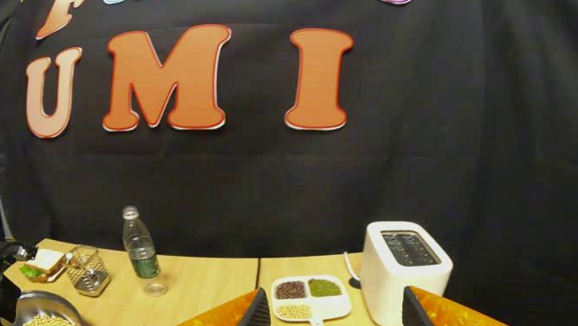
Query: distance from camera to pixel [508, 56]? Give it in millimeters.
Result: Approx. 558 millimeters
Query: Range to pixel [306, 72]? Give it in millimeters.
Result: Approx. 602 millimeters
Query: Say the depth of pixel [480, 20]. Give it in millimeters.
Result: Approx. 600 millimeters
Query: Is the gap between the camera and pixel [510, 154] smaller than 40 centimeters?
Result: No
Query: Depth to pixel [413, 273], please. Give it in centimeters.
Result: Approx. 37.2 centimeters
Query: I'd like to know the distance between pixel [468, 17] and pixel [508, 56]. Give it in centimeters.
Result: Approx. 18.0 centimeters
